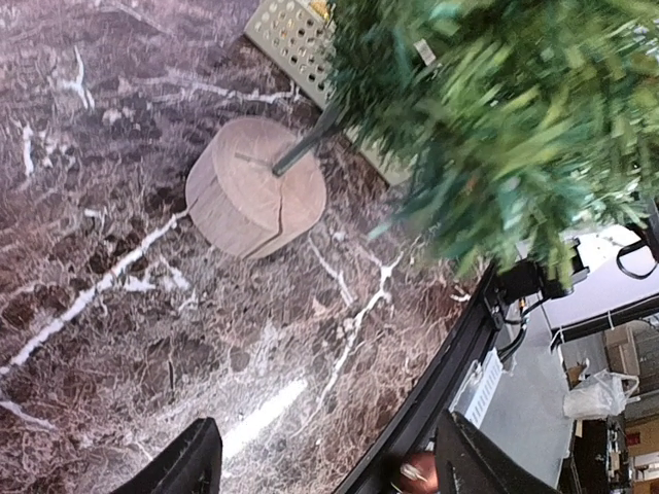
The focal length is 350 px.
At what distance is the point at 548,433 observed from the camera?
1.740 feet

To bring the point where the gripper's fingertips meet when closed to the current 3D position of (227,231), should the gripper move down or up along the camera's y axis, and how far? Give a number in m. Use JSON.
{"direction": "up", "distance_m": 0.066}

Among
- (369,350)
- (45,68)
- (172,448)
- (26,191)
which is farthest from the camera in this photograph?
(369,350)

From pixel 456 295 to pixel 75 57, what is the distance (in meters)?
0.497

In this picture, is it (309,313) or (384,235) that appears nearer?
(309,313)

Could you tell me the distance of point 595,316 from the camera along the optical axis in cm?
62.9

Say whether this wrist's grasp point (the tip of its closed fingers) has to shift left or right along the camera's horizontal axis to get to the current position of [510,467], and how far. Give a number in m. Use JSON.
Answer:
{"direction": "right", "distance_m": 0.038}

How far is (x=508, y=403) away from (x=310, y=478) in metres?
0.370

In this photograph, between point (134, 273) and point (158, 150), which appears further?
point (158, 150)

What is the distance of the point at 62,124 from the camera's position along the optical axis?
0.628ft

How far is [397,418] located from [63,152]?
34.7 centimetres

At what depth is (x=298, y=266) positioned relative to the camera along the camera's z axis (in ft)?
0.948

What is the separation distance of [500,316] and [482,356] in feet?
0.311

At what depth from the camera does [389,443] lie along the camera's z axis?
279 millimetres

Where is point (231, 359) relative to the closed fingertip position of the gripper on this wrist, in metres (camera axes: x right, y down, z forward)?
(-0.062, 0.019, 0.129)

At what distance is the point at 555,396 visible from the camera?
1.999 feet

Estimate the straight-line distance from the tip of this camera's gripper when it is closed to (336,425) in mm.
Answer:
182

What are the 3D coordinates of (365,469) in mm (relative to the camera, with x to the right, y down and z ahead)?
(37, 183, 252)

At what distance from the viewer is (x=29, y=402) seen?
0.130 meters

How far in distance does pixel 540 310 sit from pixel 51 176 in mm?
864

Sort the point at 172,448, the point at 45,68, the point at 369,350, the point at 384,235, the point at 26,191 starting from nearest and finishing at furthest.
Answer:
the point at 172,448 < the point at 26,191 < the point at 45,68 < the point at 369,350 < the point at 384,235

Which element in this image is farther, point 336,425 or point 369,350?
point 369,350

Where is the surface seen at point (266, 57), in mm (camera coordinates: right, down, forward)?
(-63, -223, 368)

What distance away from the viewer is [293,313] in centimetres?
26.9

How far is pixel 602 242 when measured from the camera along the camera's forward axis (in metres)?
0.425

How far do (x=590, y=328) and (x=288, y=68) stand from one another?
81.3cm

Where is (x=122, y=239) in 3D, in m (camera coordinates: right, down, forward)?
(-0.126, -0.006, 0.200)
